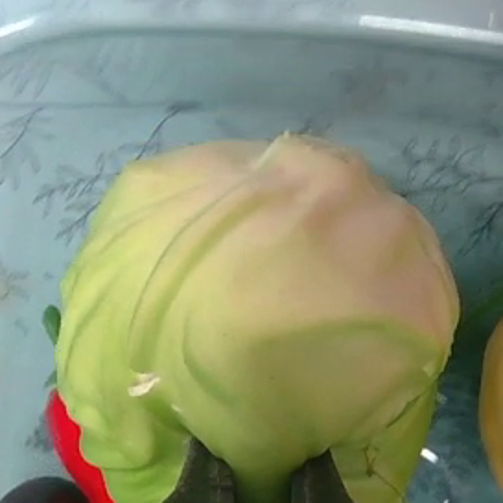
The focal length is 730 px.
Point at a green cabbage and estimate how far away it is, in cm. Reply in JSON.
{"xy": [258, 304], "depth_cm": 12.0}
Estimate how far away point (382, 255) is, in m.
0.125
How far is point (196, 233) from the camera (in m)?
0.127
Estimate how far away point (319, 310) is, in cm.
11.9
